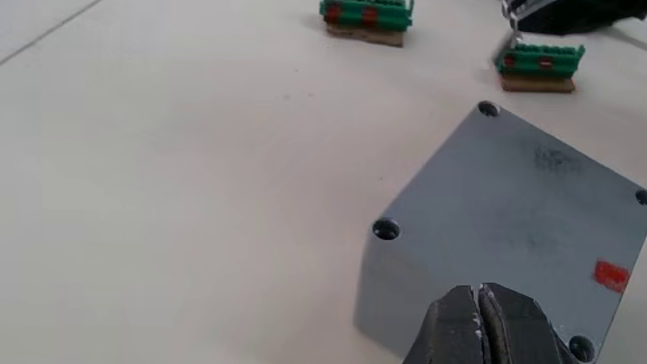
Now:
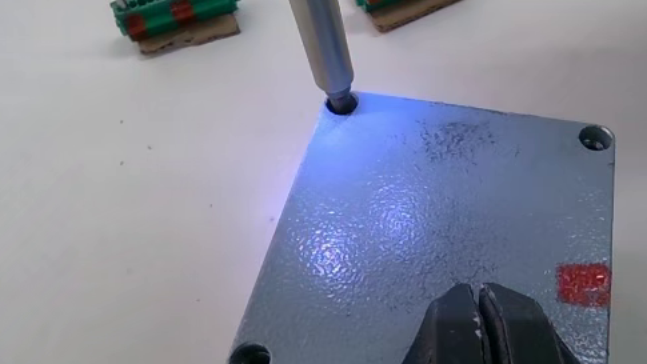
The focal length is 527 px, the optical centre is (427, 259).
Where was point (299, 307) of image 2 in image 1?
[423, 212]
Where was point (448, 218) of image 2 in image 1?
[534, 203]
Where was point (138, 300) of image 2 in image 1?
[265, 191]
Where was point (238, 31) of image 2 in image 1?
[400, 45]
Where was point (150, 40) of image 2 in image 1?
[336, 25]
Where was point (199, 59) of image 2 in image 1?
[364, 52]
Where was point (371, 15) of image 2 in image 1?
[501, 75]
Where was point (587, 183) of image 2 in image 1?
[629, 222]
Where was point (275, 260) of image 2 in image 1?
[416, 180]
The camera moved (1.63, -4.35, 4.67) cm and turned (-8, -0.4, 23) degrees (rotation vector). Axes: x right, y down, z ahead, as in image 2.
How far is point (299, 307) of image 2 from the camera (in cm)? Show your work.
Same point in image 1: (423, 212)
Lens distortion: small
With the camera's turn undone = (423, 212) rotated by (8, 0.4, -23) degrees = (393, 143)
Disparity in y = 143 − 307 = -164 px
Pixels from centre = 143 − 259 = -116 px
Depth = (focal length × move down − pixels from centre × move ahead) / disparity = (527 × (-4.35) − (-116) × 4.67) / (-164) = (-2292.45 − (-541.72)) / (-164) = -1750.73 / (-164) = 10.7 cm
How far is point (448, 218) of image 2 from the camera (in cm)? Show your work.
Same point in image 1: (534, 203)
Lens distortion: small
With the camera's turn undone = (534, 203) rotated by (8, 0.4, -23) degrees = (495, 89)
Disparity in y = 89 − 218 = -129 px
Pixels from centre = 89 − 259 = -170 px
Depth = (focal length × move down − pixels from centre × move ahead) / disparity = (527 × (-4.35) − (-170) × 4.67) / (-129) = (-2292.45 − (-793.9)) / (-129) = -1498.55 / (-129) = 11.6 cm
